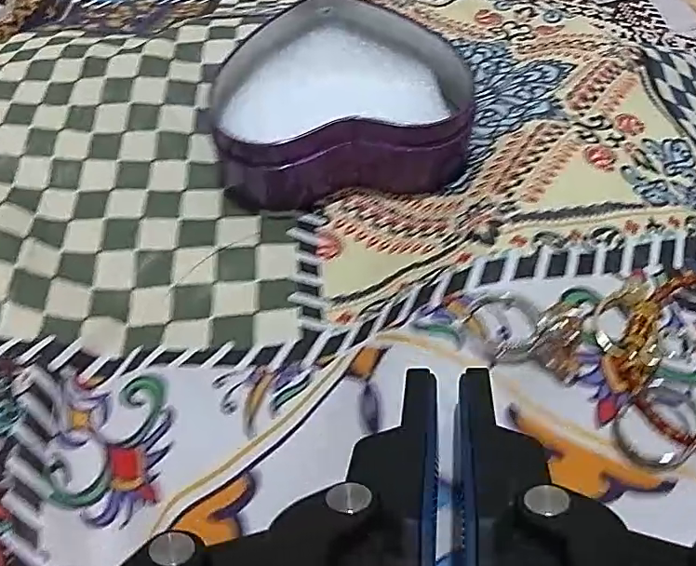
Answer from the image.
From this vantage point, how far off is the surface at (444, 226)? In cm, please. It's roughly 19.0 centimeters from the lens.
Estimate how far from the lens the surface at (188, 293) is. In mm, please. Approximately 187 millimeters.
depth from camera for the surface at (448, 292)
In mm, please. 155 millimeters.
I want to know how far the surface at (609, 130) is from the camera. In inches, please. Close to 8.1 inches.
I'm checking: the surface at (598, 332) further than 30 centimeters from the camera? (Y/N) N
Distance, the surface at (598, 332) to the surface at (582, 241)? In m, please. Around 0.034 meters.
